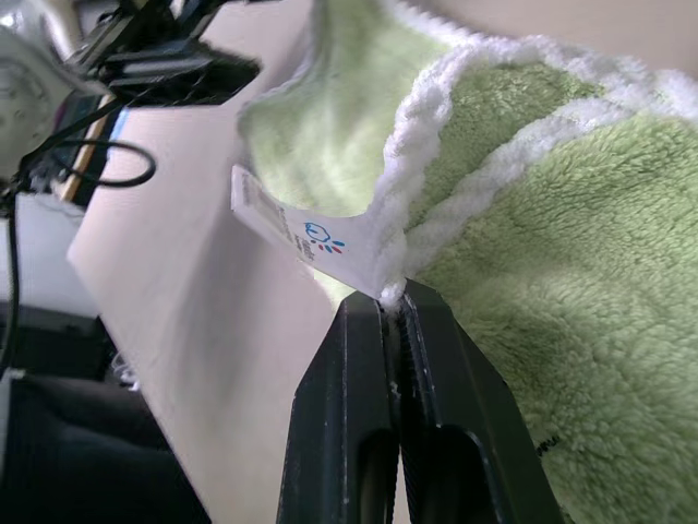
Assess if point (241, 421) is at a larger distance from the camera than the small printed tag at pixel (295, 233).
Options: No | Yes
Yes
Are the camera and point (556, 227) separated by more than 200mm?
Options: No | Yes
No
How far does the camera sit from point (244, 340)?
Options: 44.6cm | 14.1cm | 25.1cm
25.1cm
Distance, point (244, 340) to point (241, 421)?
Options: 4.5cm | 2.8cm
4.5cm
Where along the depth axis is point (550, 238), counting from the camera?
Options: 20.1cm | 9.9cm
9.9cm
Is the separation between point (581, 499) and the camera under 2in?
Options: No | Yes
No
